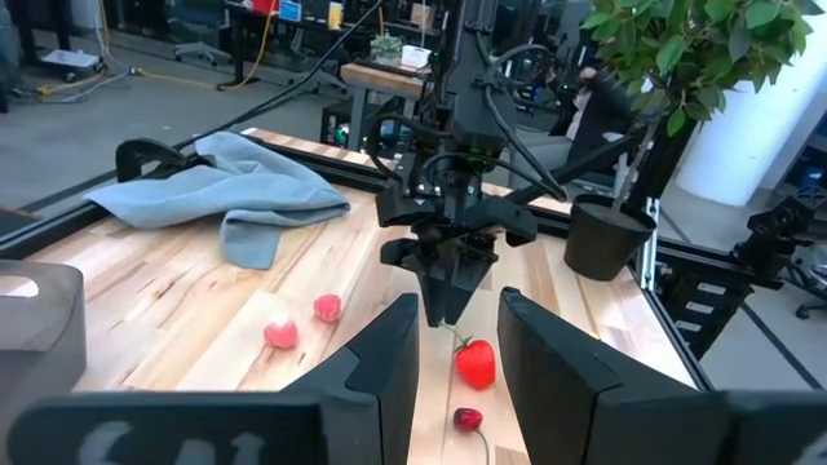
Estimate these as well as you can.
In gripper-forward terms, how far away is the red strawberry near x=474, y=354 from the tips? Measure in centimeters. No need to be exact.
Roughly 24 cm ahead of the tips.

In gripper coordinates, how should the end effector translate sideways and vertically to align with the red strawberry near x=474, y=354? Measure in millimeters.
The gripper should go 43 mm to the right and 184 mm down.

